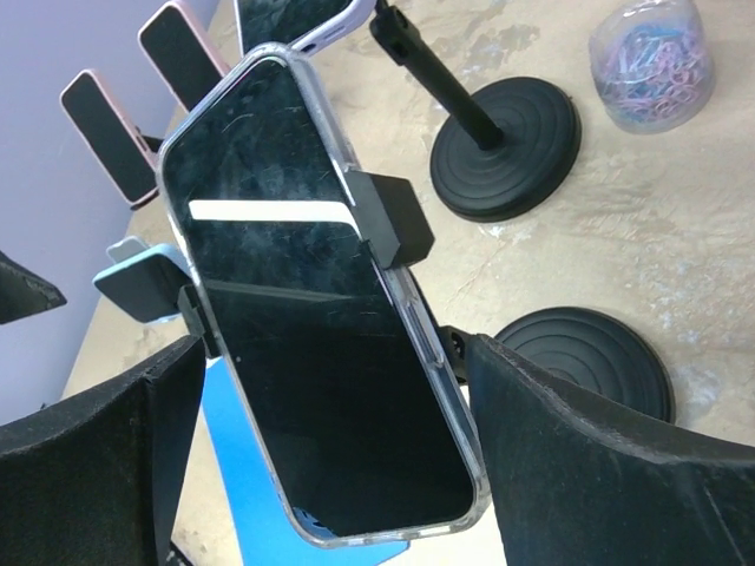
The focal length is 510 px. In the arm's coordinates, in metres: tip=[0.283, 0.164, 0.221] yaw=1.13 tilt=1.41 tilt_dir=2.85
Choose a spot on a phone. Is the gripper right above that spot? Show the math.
Phone: at (353, 400)
Where the gripper would land: (334, 343)
Error right in the picture ~ -0.001 m
Error up in the picture ~ -0.015 m
Picture right, in the arm's axes = (cos(yaw), sin(yaw)) = (cos(1.13), sin(1.13)) = (0.427, 0.904)
Picture up, in the arm's axes = (-sin(yaw), cos(yaw)) = (-0.904, 0.427)
Move = error right * picture right + error up * picture up = -0.001 * (0.427, 0.904) + (-0.015) * (-0.904, 0.427) = (0.013, -0.007) m
Goal = tip + move = (0.283, 0.164) + (0.013, -0.007) = (0.296, 0.157) m
Distance to move = sqrt(0.013**2 + (-0.007)**2) = 0.015 m
Lined up (within 0.02 m)? 0.015 < 0.02, so yes
